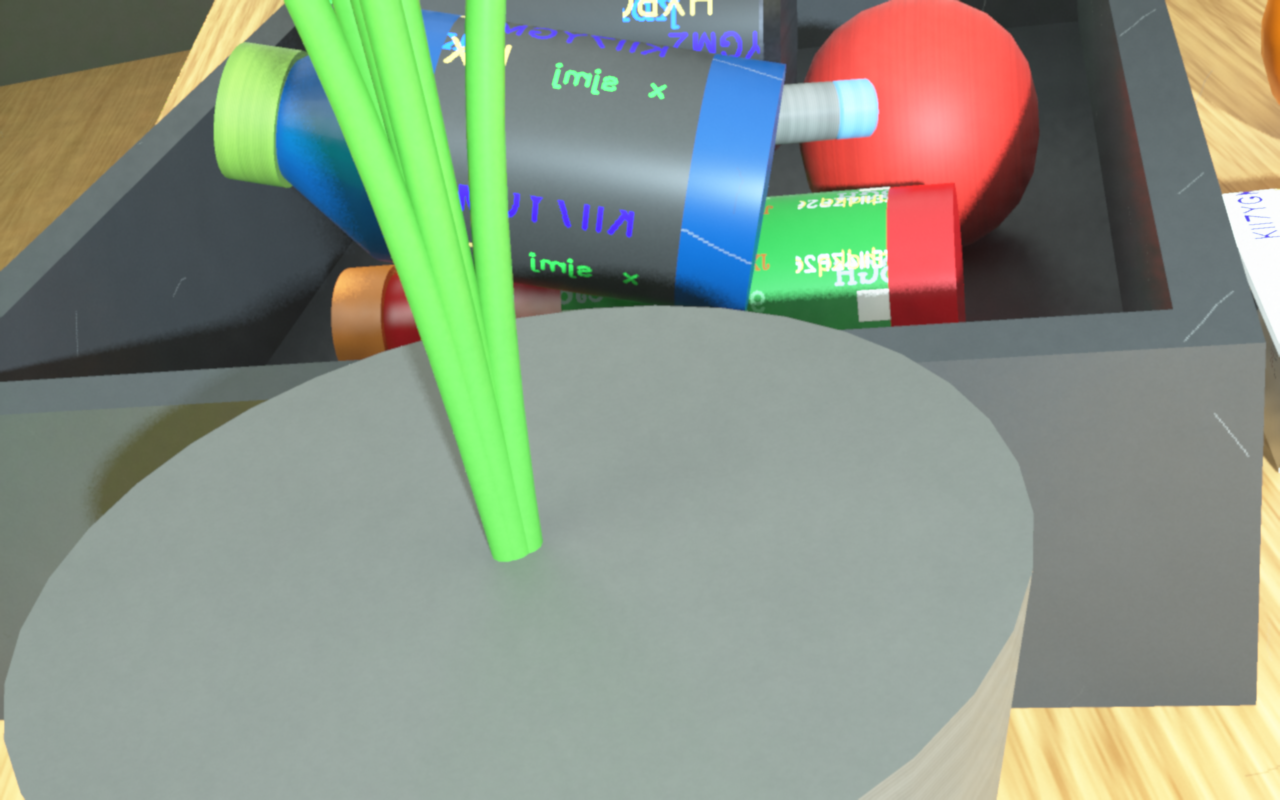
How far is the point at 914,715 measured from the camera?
16.2cm

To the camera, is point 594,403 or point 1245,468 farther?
point 1245,468

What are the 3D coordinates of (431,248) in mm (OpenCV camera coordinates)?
(-21, -15, 174)

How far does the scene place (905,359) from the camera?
8.65 inches

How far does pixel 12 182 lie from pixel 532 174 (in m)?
3.115

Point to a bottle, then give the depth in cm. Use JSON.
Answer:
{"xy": [584, 156], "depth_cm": 34.0}

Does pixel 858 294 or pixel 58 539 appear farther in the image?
pixel 858 294

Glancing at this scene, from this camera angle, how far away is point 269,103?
1.173 ft

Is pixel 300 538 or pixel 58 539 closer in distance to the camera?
pixel 300 538

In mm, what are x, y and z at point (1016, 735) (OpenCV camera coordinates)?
(68, 61, 309)

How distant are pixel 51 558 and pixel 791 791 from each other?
22.2 centimetres

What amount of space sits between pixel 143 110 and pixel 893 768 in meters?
3.518

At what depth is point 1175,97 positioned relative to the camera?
14.09 inches

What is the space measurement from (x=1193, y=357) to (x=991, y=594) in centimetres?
11.3

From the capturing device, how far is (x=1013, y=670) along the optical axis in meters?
0.181

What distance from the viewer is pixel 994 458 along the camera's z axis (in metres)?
0.197

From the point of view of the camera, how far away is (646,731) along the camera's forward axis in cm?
16.6

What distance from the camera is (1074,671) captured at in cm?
30.8
